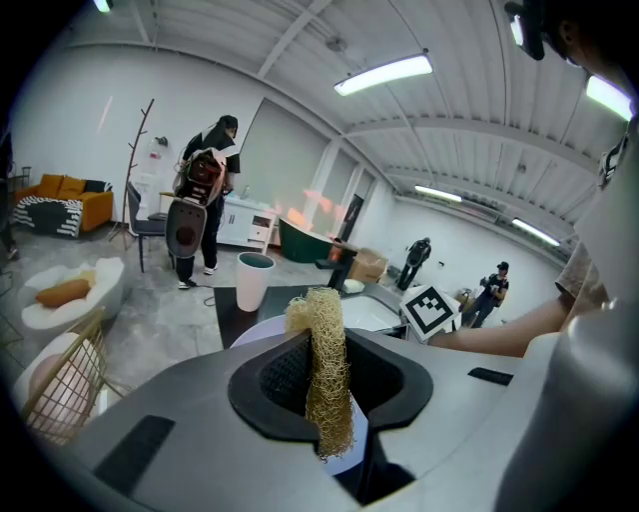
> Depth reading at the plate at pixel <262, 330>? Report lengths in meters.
0.25m
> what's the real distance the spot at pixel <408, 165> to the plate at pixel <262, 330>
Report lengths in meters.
4.28m
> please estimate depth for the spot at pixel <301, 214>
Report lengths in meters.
3.21m
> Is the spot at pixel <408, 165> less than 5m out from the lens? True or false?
true
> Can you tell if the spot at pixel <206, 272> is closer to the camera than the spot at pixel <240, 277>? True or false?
false
